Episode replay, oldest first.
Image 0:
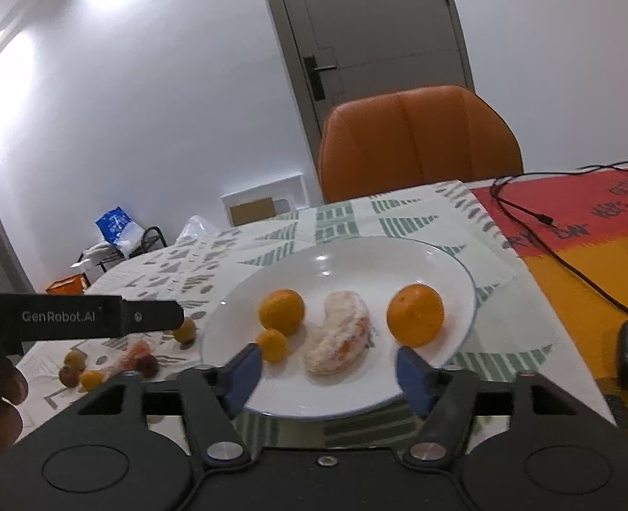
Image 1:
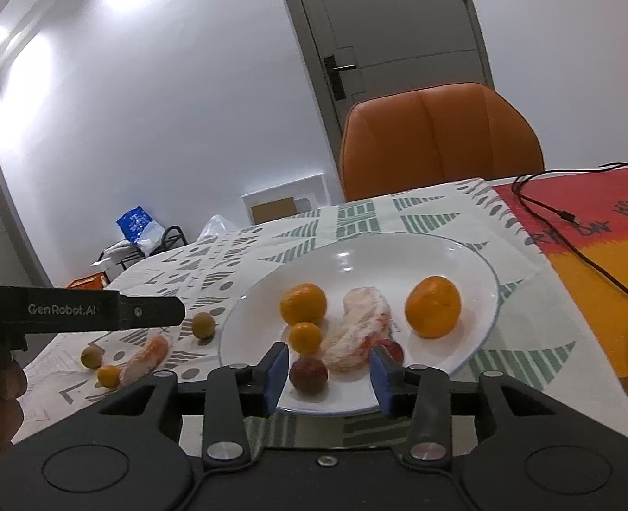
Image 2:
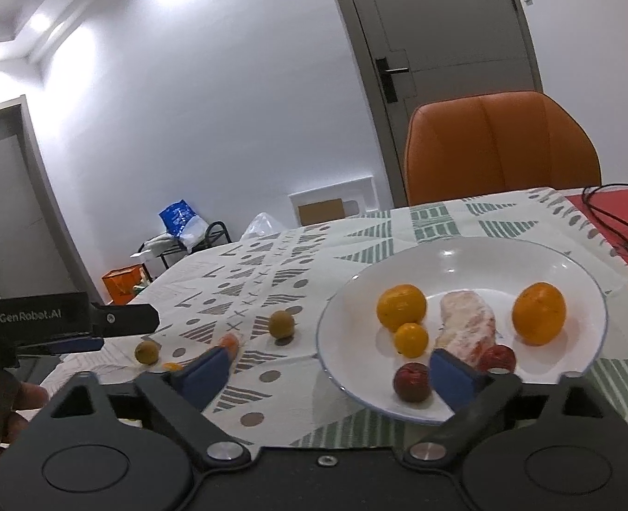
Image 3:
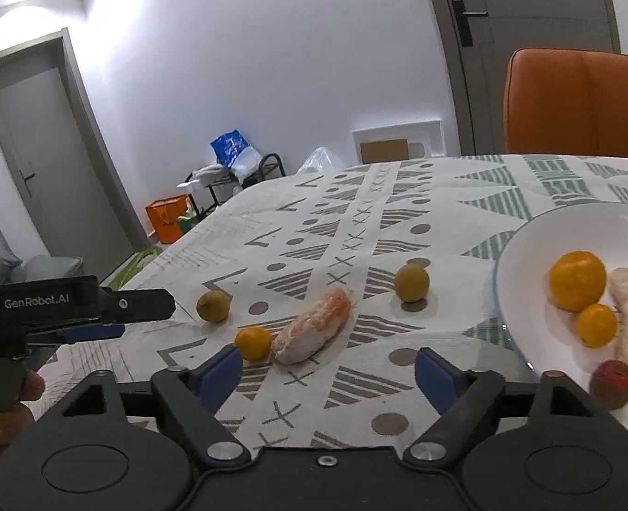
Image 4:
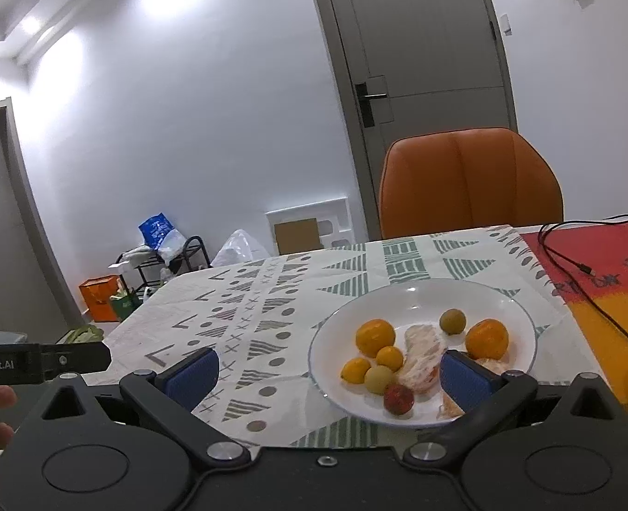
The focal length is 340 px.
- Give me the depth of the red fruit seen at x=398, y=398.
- 251 millimetres
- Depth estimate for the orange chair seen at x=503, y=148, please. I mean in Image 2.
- 699 millimetres
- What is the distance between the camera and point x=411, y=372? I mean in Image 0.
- 103 millimetres
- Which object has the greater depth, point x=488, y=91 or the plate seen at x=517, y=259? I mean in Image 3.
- point x=488, y=91
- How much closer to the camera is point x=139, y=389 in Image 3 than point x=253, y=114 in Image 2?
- 1673 millimetres
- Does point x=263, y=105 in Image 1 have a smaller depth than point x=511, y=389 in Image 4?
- no
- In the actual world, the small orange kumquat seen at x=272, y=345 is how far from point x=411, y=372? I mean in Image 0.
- 161 millimetres
